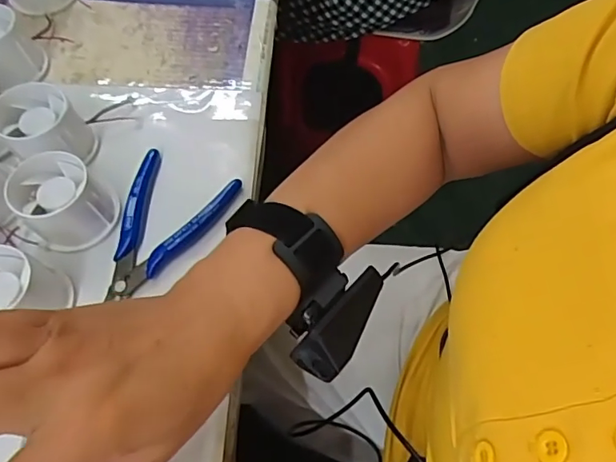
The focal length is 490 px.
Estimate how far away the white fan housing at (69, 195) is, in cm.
34.1
